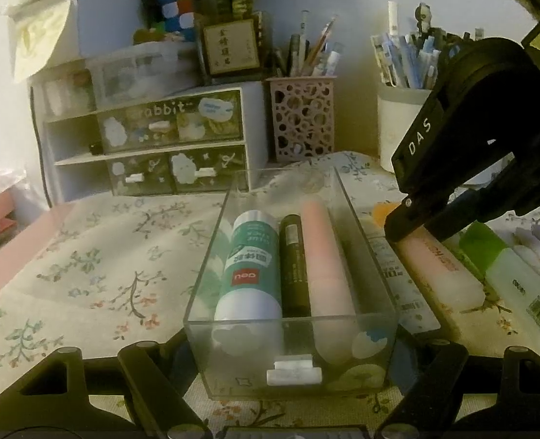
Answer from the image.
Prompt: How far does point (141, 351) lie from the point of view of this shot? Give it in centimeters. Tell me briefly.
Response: Depth: 9.1 cm.

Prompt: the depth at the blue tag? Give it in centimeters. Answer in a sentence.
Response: There isn't a blue tag in this view.

